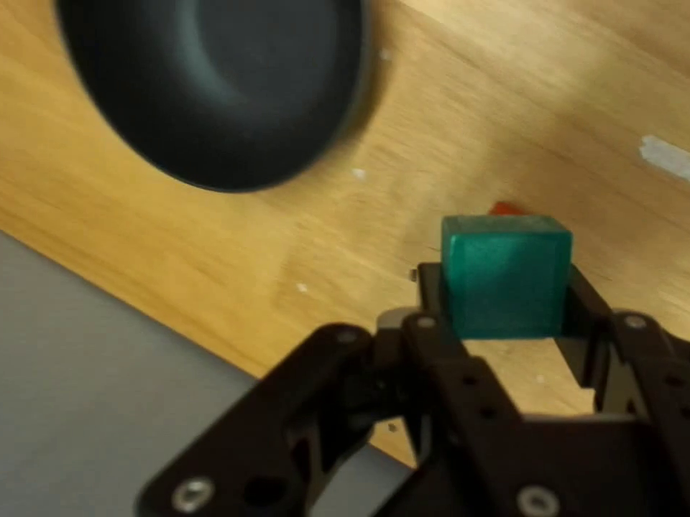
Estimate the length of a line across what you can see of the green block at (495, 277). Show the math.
Physical size ≈ 3.7 cm
Opposite edges: (443, 277), (571, 277)
Size in pixels = 571 − 443 = 128 px
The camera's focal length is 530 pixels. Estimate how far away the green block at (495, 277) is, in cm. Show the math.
Distance = focal length × physical size ÷ size in pixels = 530 × 3.7 ÷ 128 = 15.3 cm
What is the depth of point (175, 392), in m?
0.380
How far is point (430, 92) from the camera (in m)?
0.301
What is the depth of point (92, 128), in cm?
37.1
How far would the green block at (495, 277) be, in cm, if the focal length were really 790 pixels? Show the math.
Distance = focal length × physical size ÷ size in pixels = 790 × 3.7 ÷ 128 = 22.8 cm
